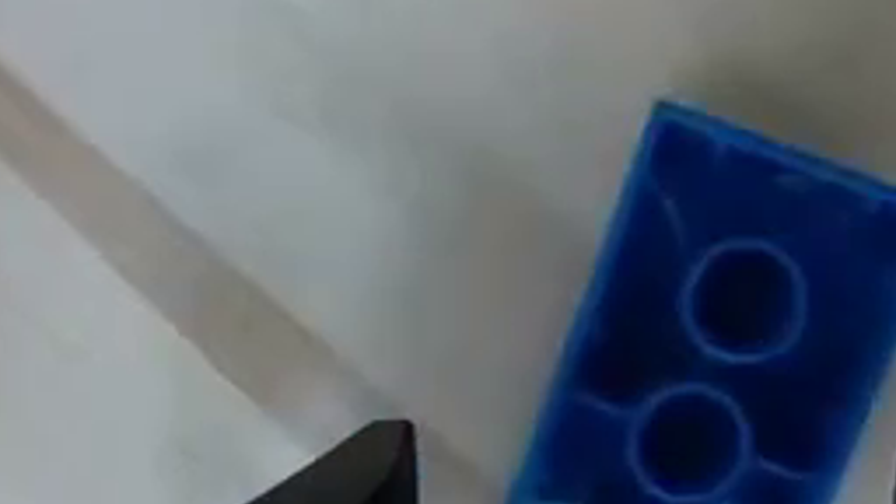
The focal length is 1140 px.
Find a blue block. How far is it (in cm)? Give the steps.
Location: (768, 253)
Endpoints: (553, 383), (834, 489)
Size in pixels = √((834 − 553)² + (489 − 383)²) = 300 px
Actual size ≈ 3.2 cm
Distance from the camera = focal length × actual size ÷ size in pixels = 1140 × 3.2 ÷ 300 = 12.2 cm
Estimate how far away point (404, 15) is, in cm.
13.6
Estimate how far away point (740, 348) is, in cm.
11.8
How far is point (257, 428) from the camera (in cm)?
14.3
